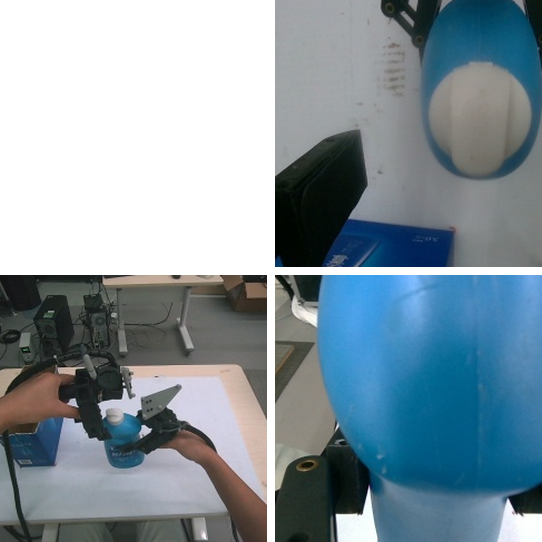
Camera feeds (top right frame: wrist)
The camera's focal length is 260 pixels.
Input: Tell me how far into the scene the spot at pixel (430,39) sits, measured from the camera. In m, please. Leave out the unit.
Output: 0.107
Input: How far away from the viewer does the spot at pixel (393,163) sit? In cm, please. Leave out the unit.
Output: 37.9
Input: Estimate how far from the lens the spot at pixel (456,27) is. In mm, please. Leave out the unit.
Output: 95
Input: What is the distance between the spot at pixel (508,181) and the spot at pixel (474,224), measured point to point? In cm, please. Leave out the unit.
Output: 8.0
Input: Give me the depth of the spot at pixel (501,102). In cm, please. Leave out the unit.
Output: 7.3
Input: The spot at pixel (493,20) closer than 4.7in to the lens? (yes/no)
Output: yes
